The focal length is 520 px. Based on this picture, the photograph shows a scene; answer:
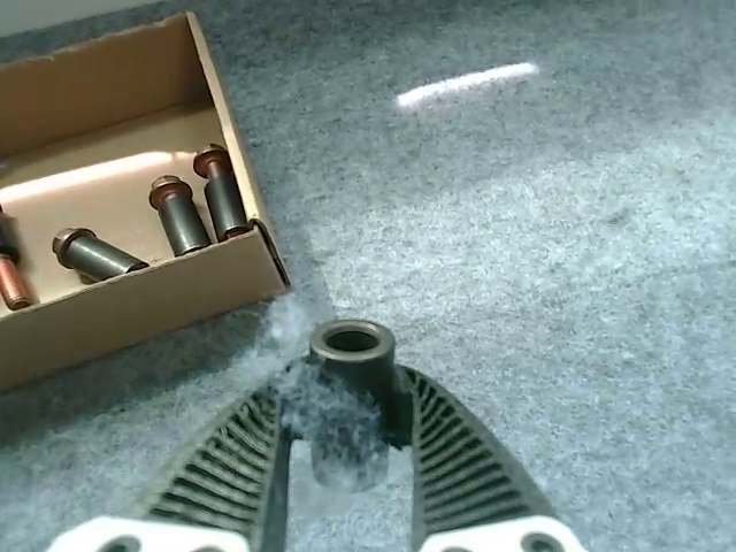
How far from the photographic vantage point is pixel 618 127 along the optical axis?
11.00 inches

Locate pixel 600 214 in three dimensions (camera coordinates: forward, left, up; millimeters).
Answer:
(251, -106, 30)

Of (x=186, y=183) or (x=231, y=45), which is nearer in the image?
(x=186, y=183)

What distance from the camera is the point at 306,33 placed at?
1.116 feet

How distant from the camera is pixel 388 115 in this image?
0.29 meters

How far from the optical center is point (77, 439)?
21.1 centimetres

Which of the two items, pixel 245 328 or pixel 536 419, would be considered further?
pixel 245 328

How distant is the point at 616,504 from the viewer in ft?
0.61

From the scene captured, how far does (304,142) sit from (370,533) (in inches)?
7.87

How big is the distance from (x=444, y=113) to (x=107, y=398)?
221 mm

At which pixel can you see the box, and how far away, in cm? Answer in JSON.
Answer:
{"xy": [151, 301], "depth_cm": 20.9}

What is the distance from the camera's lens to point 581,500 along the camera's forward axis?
0.19 meters

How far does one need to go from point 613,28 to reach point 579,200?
142 millimetres

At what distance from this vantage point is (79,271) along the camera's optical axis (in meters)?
0.24

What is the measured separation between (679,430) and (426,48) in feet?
0.82

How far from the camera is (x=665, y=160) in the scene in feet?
0.87

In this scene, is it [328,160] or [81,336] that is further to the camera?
[328,160]

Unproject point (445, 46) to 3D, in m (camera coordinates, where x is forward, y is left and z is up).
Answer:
(0.323, -0.040, 0.143)

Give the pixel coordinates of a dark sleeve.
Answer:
(347, 346)
